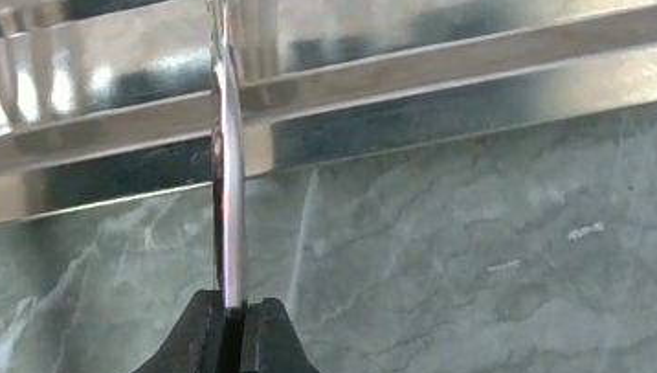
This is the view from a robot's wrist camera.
At what distance from the camera does pixel 650,247 appear? Report lengths in mm. Answer in a sentence.

Its depth is about 161 mm.

Checking: how far is pixel 523,313 from my camera right now? Report lengths in mm. Tell me briefly.

Roughly 162 mm from the viewpoint.

In three-dimensional space, how far apart are pixel 617,203 and pixel 523,313? Report lengths in mm. Tell me briefly.

Roughly 29 mm in a straight line.

